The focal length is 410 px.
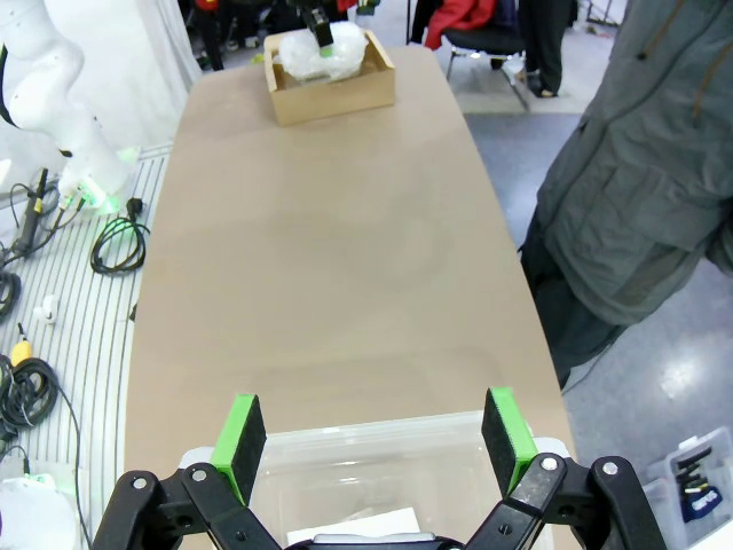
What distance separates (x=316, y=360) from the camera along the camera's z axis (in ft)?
1.77

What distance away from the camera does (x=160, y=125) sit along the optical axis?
75.00 inches

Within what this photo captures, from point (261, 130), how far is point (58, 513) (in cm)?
82.6

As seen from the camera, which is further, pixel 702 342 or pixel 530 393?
pixel 702 342

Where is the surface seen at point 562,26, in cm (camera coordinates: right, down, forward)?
(114.3, -149.1, 192.1)

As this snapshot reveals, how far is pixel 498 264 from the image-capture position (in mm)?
603

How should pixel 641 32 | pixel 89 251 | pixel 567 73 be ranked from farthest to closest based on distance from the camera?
pixel 567 73, pixel 89 251, pixel 641 32

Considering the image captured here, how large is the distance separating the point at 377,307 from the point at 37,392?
70.1cm

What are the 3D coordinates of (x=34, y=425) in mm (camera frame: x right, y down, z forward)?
(-659, 283, 606)

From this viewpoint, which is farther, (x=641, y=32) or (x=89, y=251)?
(x=89, y=251)

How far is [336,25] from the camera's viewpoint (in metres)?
0.69

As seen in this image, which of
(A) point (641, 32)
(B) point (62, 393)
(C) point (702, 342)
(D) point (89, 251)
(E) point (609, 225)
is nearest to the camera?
(A) point (641, 32)

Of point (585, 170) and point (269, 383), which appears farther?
point (585, 170)

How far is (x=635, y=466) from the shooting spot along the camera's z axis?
4.016 feet

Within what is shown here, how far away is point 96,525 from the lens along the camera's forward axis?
1.730 feet

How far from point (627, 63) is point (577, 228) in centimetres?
28.4

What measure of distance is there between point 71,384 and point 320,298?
21.75 inches

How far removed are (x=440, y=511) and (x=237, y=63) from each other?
9.382ft

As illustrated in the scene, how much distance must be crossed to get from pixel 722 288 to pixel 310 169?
81.68 inches

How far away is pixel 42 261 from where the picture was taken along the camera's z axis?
0.82 m

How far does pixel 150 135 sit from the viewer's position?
1937 mm

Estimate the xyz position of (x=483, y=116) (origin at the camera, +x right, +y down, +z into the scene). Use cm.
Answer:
(65.3, -92.9, 214.4)

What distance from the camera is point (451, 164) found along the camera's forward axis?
0.71 meters
